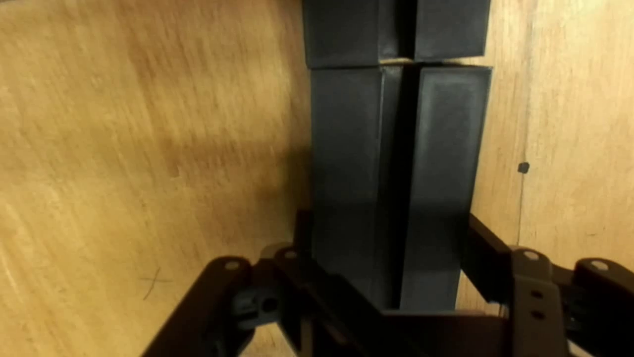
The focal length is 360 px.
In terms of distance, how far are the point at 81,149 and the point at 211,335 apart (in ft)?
0.335

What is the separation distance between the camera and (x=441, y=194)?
13.6 cm

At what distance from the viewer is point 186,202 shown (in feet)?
0.512

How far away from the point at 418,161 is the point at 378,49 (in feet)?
0.135

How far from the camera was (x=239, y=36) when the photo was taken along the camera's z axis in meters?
0.133

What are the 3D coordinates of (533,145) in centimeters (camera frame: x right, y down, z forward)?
(9.5, -1.6, 16.1)

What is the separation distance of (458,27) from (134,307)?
181mm

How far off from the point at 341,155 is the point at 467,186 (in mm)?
49

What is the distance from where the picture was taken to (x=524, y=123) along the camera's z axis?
0.513ft

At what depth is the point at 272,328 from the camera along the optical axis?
0.614 ft

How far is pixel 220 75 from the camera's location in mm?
138

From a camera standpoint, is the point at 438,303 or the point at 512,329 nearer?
the point at 512,329

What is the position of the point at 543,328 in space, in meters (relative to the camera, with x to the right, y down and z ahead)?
(0.050, 0.033, 0.081)

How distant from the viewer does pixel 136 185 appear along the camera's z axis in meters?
0.151

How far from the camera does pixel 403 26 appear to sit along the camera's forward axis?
0.400 feet

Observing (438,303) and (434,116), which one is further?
(438,303)

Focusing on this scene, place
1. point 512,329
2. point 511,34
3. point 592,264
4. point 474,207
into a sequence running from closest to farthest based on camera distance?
point 512,329 < point 592,264 < point 511,34 < point 474,207

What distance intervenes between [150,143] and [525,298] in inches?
5.44

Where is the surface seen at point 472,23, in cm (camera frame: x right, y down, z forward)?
(5.0, -5.1, 11.7)

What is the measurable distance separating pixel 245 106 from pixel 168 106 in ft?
0.096

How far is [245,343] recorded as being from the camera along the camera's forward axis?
11.4cm

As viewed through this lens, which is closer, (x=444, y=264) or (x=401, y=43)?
(x=401, y=43)

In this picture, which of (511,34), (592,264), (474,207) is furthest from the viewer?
(474,207)
